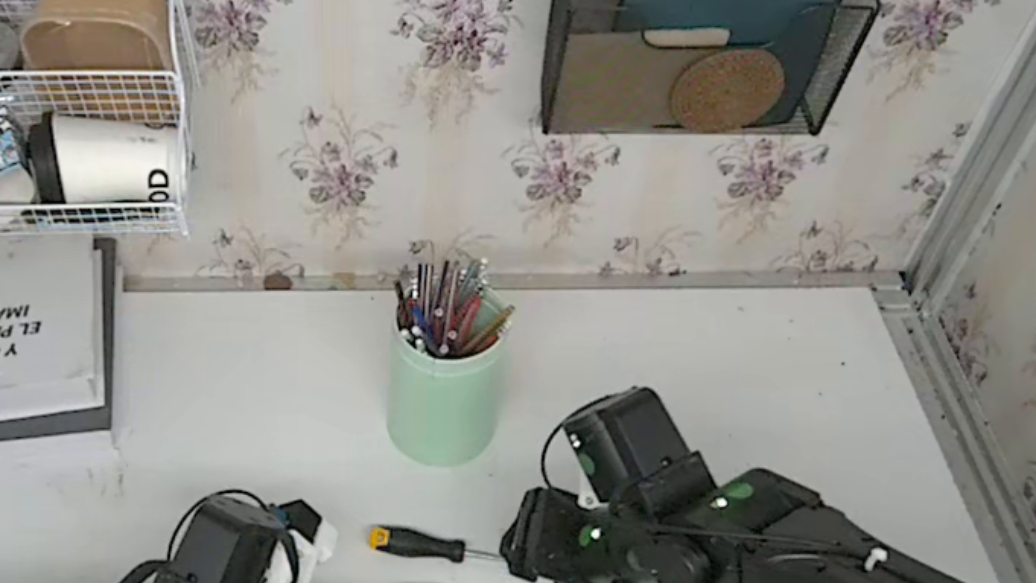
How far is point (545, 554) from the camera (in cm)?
78.5
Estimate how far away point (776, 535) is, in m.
0.605
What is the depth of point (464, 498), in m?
1.061
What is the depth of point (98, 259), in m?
1.197
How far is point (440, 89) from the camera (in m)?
1.107
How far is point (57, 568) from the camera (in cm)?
73.7
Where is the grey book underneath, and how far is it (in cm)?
(43, 425), 105.9 cm
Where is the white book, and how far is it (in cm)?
(19, 331), 107.4 cm
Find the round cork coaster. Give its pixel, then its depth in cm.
(726, 90), 99.2 cm
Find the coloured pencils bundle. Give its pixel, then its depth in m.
(444, 309), 1.016 m
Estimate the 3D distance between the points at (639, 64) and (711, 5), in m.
0.075
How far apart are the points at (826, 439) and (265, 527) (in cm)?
63.3
